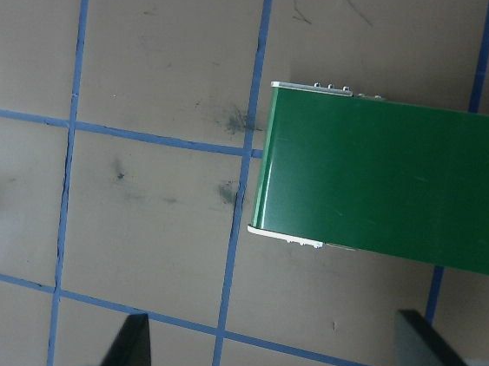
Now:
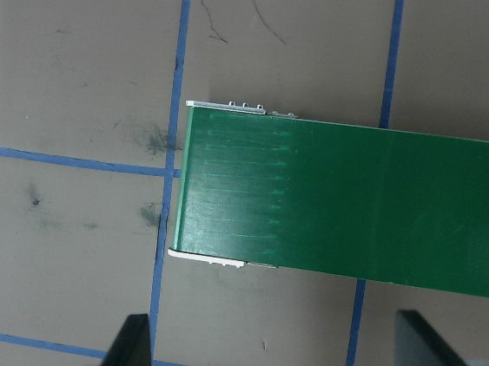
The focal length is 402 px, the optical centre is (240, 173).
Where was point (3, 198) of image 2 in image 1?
[91, 171]
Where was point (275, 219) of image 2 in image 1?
[357, 202]
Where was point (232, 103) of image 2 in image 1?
[317, 85]
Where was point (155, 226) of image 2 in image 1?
[231, 204]
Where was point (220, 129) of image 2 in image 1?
[304, 110]
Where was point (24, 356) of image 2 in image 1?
[106, 317]
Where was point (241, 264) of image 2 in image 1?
[319, 244]
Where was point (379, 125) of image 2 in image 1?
[469, 109]
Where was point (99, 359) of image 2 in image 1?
[174, 326]
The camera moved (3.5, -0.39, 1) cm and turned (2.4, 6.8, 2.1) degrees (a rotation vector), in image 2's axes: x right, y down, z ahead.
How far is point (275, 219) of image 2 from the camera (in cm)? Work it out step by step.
Match in image 1: (357, 202)
Lens distortion: small
Corrected for the turn = (357, 202) rotated by (-2.4, -6.8, -2.1) degrees = (308, 215)
Shift in x = 308 - 275 = 33 px
Pixels from centre = 308 - 240 = 68 px
Depth = (focal length · move right - pixels from centre · move ahead) / shift = (402 · 3.5 - 68 · 1) / 33 = (1407 - 68) / 33 = 1339 / 33 = 40.6 cm
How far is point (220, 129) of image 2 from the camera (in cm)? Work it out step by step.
Match in image 1: (304, 110)
Lens distortion: small
Corrected for the turn = (304, 110) rotated by (-2.4, -6.8, -2.1) degrees = (254, 126)
Shift in x = 254 - 220 = 34 px
Pixels from centre = 254 - 240 = 14 px
Depth = (focal length · move right - pixels from centre · move ahead) / shift = (402 · 3.5 - 14 · 1) / 34 = (1407 - 14) / 34 = 1393 / 34 = 41.0 cm
